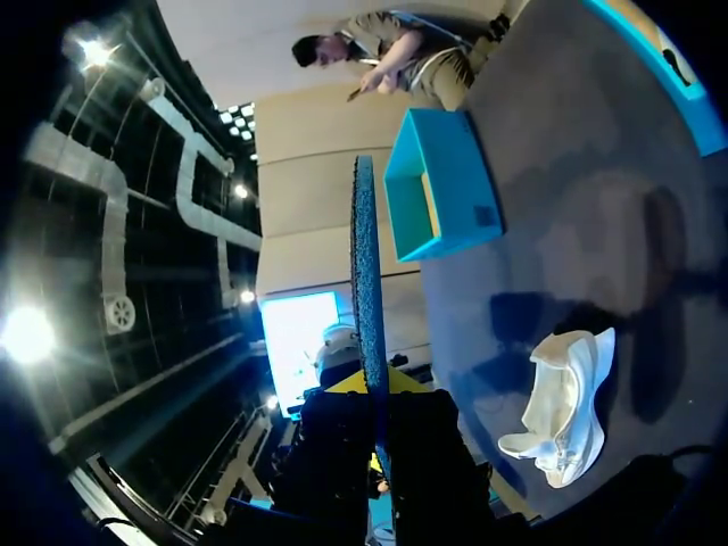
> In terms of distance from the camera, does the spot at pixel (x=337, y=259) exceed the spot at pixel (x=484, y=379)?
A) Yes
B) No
A)
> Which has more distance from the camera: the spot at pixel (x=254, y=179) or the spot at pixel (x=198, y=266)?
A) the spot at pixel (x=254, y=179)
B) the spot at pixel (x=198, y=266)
A)
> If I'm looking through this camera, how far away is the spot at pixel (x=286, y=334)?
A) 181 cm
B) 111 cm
A)
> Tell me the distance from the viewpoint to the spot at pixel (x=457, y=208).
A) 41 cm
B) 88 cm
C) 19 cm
A)
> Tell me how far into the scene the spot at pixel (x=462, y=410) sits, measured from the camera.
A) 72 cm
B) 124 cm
A)
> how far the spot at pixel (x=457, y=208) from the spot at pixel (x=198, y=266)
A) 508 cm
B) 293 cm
A)
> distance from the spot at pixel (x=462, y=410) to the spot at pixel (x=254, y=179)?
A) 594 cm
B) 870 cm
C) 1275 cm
A)
